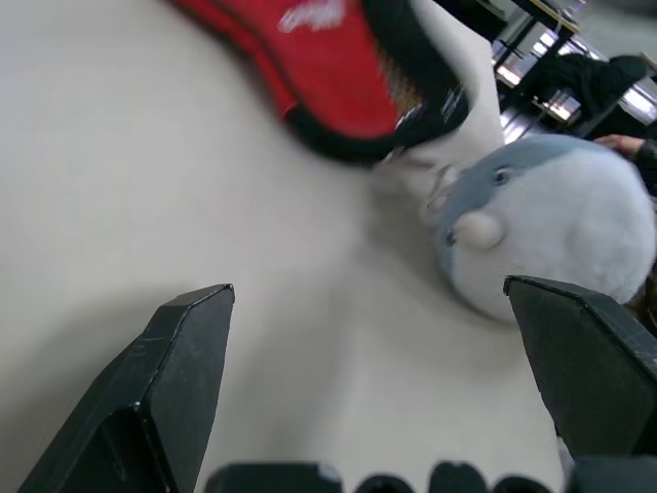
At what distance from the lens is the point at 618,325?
0.069 meters

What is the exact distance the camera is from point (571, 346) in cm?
7.7

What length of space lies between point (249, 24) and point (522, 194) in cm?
15.6

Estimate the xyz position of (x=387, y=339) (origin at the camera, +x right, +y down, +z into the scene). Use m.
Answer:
(0.022, 0.033, 0.150)

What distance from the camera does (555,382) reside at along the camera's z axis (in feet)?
0.269

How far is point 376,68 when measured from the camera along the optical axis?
0.686ft

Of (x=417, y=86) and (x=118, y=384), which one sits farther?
(x=417, y=86)

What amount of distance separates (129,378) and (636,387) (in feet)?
0.256

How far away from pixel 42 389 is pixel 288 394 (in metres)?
0.061

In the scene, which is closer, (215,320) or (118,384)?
(118,384)

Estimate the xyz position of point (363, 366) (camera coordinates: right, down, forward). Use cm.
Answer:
(1.2, 3.9, 13.8)

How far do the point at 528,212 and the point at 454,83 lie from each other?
7.7 cm

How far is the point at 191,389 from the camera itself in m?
0.073

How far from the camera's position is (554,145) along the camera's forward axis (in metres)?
0.155

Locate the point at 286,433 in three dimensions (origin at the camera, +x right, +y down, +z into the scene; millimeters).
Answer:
(-11, 50, 111)

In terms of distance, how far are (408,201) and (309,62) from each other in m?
0.089

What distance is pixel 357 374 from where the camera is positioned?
0.441 ft

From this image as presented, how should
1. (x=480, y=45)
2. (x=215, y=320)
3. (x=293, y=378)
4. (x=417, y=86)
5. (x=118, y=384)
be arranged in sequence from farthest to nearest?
1. (x=480, y=45)
2. (x=417, y=86)
3. (x=293, y=378)
4. (x=215, y=320)
5. (x=118, y=384)

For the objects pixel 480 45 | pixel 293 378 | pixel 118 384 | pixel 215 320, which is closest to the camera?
pixel 118 384

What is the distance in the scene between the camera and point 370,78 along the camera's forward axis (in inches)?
8.23

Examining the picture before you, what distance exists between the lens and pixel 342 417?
0.403ft

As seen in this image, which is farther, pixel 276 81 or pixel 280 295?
pixel 276 81

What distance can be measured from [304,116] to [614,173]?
0.425 ft
